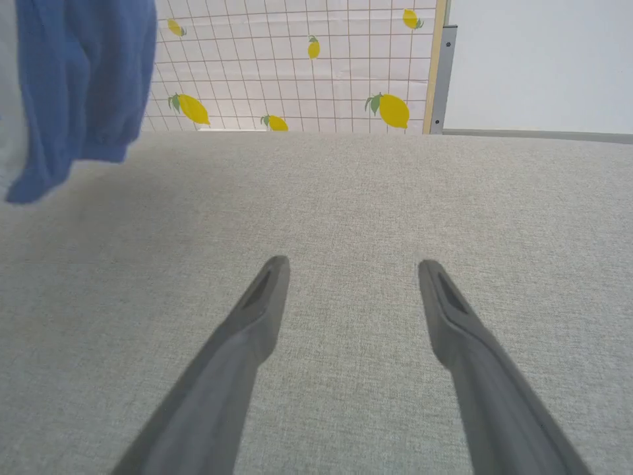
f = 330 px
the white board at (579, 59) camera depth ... 78.6 centimeters
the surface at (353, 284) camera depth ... 22.1 centimeters
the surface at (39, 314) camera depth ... 23.3 centimeters
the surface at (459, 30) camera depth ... 81.7 centimeters
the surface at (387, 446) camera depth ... 15.4 centimeters
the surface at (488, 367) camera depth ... 6.6 centimeters
